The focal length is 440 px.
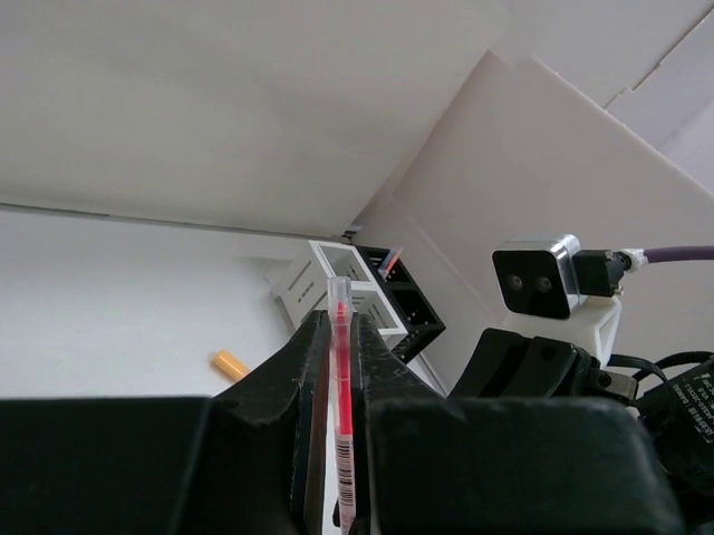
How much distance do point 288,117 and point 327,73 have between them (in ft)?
0.304

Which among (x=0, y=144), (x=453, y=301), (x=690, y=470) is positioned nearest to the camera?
(x=690, y=470)

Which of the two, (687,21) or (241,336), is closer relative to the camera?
(241,336)

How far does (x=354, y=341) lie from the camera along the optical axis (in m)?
0.112

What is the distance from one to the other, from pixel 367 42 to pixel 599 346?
60.5 cm

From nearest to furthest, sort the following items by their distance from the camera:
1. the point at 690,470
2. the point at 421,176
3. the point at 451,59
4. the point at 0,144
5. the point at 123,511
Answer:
the point at 123,511, the point at 690,470, the point at 0,144, the point at 451,59, the point at 421,176

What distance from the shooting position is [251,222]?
0.854 meters

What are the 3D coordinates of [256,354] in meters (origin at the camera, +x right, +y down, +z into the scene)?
(-0.153, 0.120, 0.643)

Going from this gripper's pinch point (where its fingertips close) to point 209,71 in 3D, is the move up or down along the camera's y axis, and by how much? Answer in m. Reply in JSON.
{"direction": "up", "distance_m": 0.287}

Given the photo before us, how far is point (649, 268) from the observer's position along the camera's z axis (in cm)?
67.5

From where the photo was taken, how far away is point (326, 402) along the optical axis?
10.5 centimetres

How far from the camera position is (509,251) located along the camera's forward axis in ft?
0.769

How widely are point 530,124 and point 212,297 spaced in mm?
638

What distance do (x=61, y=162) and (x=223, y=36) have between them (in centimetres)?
27.4

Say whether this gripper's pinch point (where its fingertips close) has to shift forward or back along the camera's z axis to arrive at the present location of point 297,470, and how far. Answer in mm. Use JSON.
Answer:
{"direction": "back", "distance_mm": 88}

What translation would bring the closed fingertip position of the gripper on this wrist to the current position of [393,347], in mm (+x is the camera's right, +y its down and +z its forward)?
(59, 101, 548)

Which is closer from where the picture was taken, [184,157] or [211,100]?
[211,100]

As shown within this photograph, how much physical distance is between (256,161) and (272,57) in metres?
0.180

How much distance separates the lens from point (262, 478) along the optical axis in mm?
54

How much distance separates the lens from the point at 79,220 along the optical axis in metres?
0.622

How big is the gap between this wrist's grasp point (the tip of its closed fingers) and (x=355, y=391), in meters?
0.068

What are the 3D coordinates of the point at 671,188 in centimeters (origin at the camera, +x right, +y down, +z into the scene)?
(47.0, -12.9, 65.3)

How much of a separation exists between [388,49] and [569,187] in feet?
1.265

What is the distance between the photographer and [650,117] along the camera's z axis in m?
1.169

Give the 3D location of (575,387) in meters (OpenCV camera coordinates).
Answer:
(0.096, 0.051, 0.193)

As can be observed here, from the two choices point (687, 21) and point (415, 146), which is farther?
point (687, 21)

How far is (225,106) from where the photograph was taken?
2.077 ft
